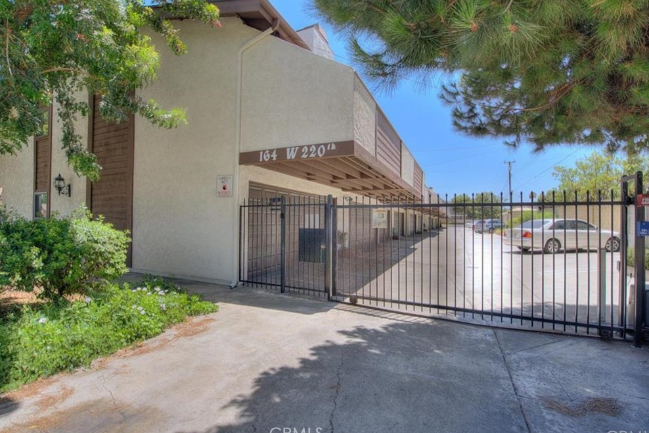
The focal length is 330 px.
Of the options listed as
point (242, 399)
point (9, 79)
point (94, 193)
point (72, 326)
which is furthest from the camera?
point (94, 193)

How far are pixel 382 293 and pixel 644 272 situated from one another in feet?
14.2

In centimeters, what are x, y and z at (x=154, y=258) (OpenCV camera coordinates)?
(-460, 113, 877)

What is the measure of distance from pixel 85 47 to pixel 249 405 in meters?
5.80

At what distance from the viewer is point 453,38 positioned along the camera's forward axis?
3558 millimetres

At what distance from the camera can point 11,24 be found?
491 centimetres

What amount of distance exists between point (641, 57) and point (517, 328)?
12.4 ft

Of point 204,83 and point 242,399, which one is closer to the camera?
point 242,399

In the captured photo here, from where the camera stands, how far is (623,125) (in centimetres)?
581

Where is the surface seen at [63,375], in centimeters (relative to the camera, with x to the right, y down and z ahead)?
(-280, 170, 347)

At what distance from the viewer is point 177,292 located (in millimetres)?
6219

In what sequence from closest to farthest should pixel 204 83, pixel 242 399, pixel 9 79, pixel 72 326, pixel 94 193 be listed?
pixel 242 399, pixel 72 326, pixel 9 79, pixel 204 83, pixel 94 193

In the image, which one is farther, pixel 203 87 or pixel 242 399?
pixel 203 87

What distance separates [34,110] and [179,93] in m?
3.85

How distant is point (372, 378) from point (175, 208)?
22.5 ft

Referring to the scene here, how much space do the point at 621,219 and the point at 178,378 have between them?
5.78m

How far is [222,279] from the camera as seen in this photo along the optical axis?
25.3 feet

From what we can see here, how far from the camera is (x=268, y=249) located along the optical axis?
9.14 meters

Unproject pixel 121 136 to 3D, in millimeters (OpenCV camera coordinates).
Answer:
(-5868, -2306, 9424)

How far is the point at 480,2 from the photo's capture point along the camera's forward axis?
295 centimetres

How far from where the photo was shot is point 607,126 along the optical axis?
5.90 meters

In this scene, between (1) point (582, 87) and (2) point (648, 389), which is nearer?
(2) point (648, 389)

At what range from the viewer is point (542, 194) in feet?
14.4
